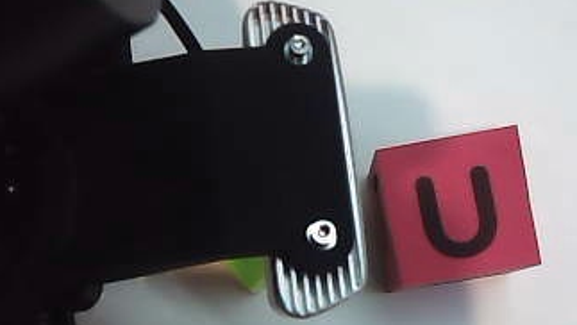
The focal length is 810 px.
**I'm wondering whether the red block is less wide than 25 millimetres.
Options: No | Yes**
No

